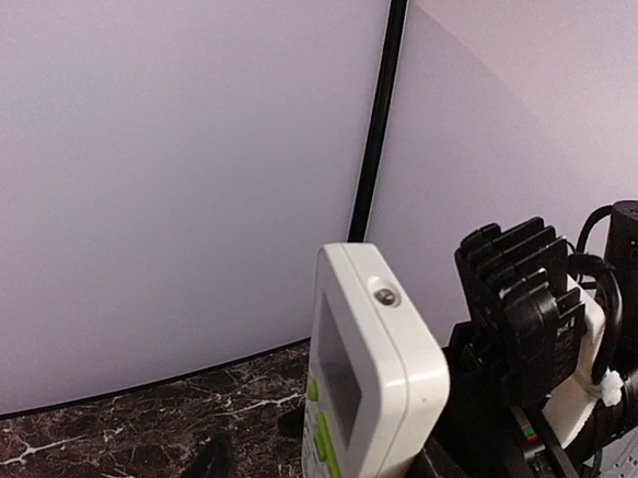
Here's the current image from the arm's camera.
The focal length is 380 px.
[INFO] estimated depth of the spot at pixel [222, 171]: 67 cm
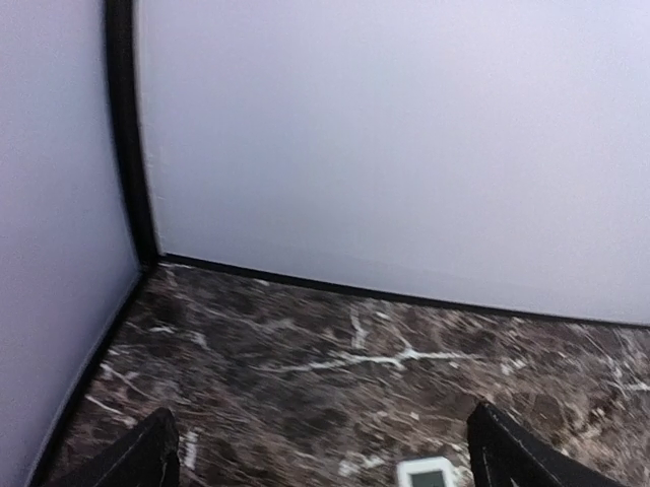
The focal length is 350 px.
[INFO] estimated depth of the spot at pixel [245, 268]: 50 cm
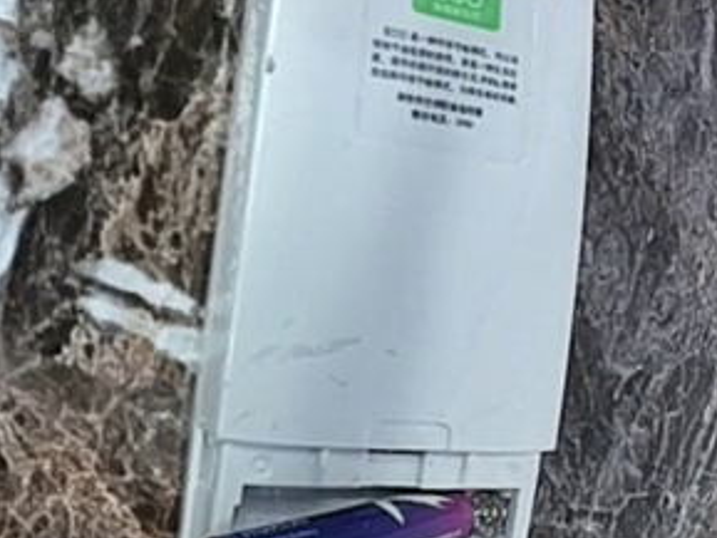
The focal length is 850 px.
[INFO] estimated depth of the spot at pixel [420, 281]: 12 cm
